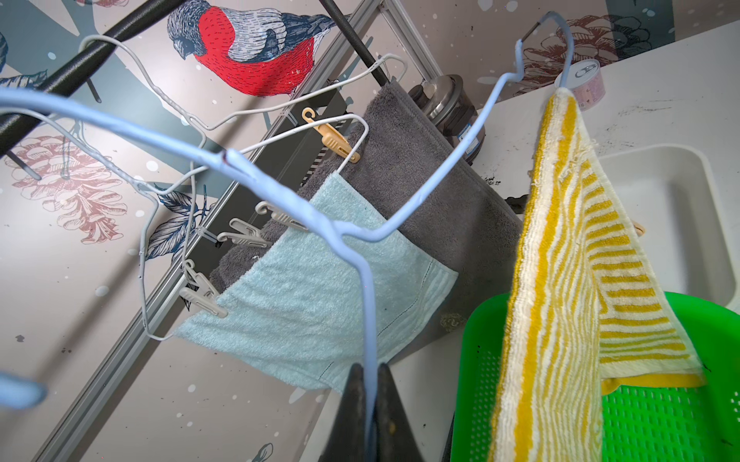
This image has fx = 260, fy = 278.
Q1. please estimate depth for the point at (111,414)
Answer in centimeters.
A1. I'd say 43.5cm.

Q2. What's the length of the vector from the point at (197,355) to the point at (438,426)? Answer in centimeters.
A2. Just about 46.5cm.

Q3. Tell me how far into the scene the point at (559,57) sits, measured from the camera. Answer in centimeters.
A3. It's 65.5cm away.

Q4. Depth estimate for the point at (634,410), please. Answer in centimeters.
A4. Around 29.7cm.

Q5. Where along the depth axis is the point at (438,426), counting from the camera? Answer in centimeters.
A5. That's 43.0cm.

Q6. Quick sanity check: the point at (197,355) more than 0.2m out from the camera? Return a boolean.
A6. true

